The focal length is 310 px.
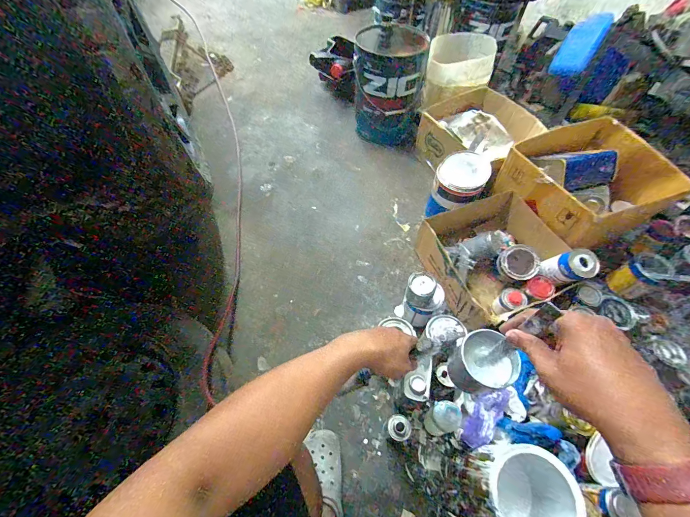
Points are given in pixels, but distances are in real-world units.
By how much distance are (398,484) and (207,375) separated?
0.52 metres

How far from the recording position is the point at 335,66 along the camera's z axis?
1.46m

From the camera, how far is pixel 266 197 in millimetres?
1251

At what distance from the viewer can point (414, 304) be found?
865 millimetres

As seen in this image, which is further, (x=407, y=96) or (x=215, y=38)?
(x=215, y=38)

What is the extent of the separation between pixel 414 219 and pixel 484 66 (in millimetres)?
738

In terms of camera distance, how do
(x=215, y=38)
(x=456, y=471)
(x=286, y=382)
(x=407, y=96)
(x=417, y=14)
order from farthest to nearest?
1. (x=215, y=38)
2. (x=417, y=14)
3. (x=407, y=96)
4. (x=456, y=471)
5. (x=286, y=382)

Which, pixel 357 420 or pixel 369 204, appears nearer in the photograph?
pixel 357 420

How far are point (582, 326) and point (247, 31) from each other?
2517 millimetres

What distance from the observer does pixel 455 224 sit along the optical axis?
1.06 meters

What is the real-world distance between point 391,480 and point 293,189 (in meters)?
1.03

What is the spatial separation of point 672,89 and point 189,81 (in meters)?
2.17

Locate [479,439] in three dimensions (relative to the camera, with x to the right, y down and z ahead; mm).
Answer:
(323, 434, 743)

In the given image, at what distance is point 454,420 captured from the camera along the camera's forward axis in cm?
67.0

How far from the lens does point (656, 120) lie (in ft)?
3.78

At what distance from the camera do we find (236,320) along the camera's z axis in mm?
957

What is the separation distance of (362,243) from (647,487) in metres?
0.95

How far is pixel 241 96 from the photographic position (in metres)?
1.66

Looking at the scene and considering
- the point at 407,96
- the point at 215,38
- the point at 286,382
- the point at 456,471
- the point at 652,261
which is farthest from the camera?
the point at 215,38

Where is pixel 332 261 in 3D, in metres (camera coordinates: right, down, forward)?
(-0.044, 0.010, 1.080)

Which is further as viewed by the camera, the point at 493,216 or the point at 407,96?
the point at 407,96

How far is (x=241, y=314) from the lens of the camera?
3.175 ft

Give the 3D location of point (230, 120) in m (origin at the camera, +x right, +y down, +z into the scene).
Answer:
(-0.564, -0.685, 1.527)
